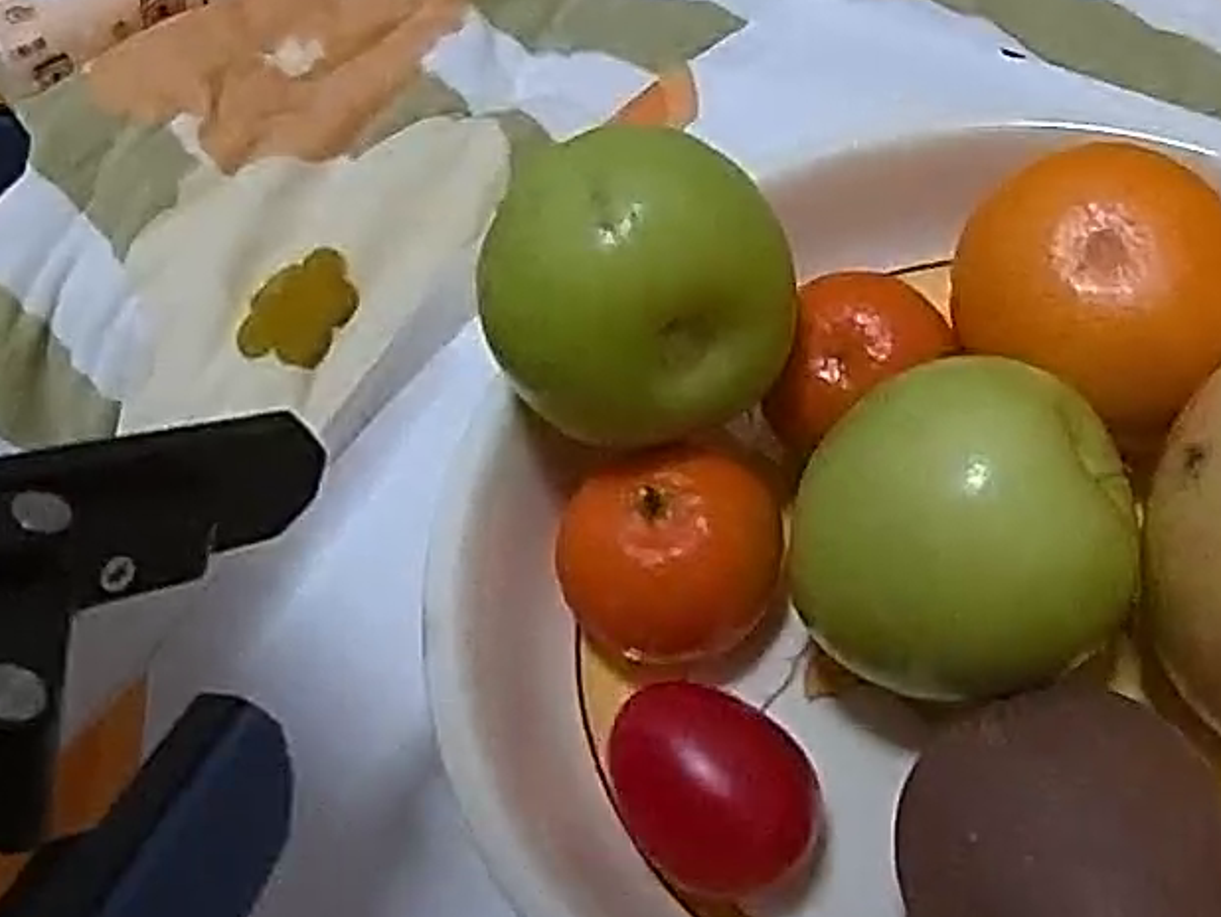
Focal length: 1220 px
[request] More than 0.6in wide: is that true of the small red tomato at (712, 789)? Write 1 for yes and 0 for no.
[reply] 1
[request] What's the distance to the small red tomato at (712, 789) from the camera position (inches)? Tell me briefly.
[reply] Close to 6.7in.
